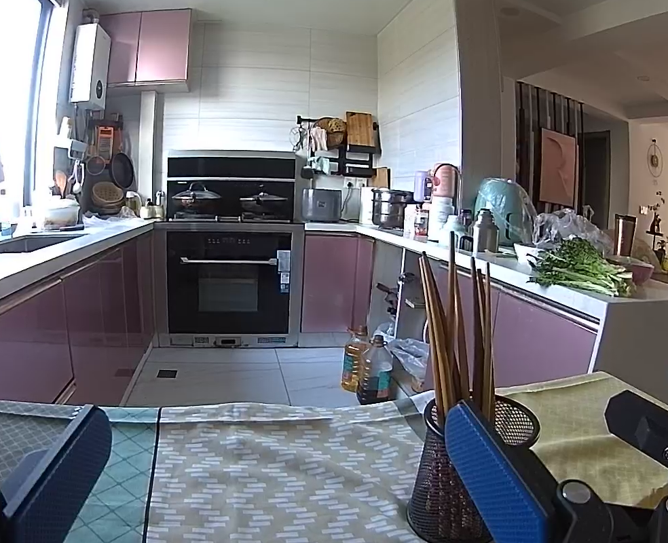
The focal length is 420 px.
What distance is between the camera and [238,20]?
2663mm

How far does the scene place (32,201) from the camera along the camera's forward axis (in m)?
1.904

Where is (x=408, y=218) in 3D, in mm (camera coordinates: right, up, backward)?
(408, 286, -2260)

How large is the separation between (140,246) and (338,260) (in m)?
1.210

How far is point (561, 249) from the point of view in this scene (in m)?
1.031

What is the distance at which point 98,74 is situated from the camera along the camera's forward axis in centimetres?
212.1

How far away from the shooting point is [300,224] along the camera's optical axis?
2570 mm

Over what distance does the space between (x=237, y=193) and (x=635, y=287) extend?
7.847ft

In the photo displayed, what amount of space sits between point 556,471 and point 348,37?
3334 mm

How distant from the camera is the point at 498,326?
119.6 cm

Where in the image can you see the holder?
(457, 481)

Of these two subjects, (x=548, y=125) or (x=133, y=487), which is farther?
(x=548, y=125)

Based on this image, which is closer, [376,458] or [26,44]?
[376,458]

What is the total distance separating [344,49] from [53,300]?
2874 mm

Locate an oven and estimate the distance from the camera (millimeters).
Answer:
[231,284], 2528 millimeters

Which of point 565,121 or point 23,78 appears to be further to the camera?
point 565,121

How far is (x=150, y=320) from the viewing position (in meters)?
2.351

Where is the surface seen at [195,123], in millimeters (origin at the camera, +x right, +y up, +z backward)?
(-971, 1081, -2789)

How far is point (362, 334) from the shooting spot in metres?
2.152
